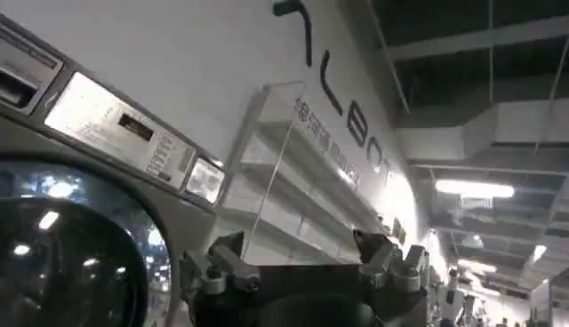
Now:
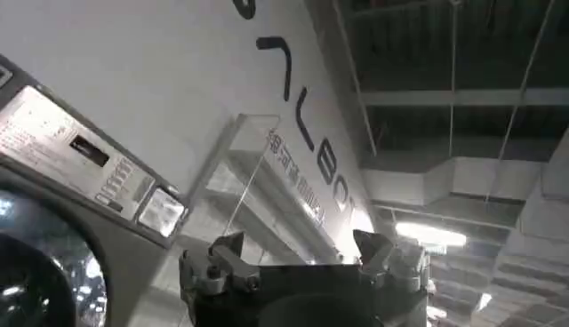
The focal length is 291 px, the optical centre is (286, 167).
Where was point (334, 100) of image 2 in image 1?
[360, 60]
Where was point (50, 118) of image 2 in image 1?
[99, 100]
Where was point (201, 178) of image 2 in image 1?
[235, 152]
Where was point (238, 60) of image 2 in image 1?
[257, 30]
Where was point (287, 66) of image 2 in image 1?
[307, 30]
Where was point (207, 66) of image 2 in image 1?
[227, 40]
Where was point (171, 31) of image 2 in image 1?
[188, 10]
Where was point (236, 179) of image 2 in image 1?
[269, 150]
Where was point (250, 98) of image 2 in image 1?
[273, 67]
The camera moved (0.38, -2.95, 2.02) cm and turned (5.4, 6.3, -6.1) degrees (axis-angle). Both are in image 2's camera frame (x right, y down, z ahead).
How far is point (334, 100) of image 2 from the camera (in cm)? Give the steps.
Match in image 1: (360, 60)
Lens distortion: small
Corrected for the turn = (360, 60) rotated by (-5.4, -6.3, 6.1) degrees = (334, 98)
Shift in y = 98 - 100 = -2 px, too small to triangulate
Depth ≈ 252.5 cm
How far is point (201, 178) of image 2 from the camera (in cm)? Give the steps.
Match in image 1: (235, 152)
Lens distortion: small
Corrected for the turn = (235, 152) rotated by (-5.4, -6.3, 6.1) degrees = (202, 172)
Shift in y = 172 - 178 = -6 px, too small to triangulate
Depth ≈ 147.0 cm
